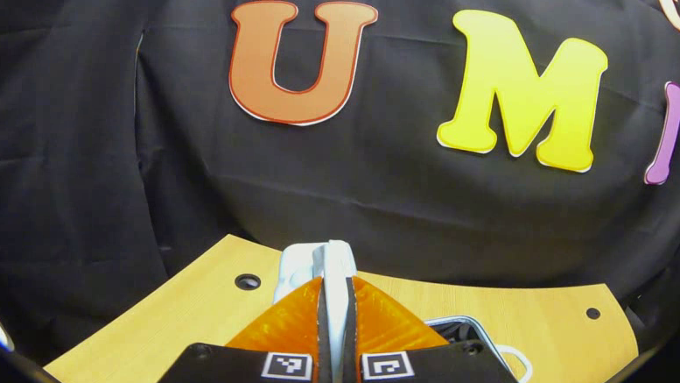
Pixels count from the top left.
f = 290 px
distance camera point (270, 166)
569 millimeters

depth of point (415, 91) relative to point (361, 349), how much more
369 millimeters

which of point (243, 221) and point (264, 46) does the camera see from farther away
point (243, 221)

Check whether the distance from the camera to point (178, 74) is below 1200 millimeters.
yep

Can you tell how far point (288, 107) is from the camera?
517 millimeters

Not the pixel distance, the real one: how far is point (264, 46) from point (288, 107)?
155 millimeters

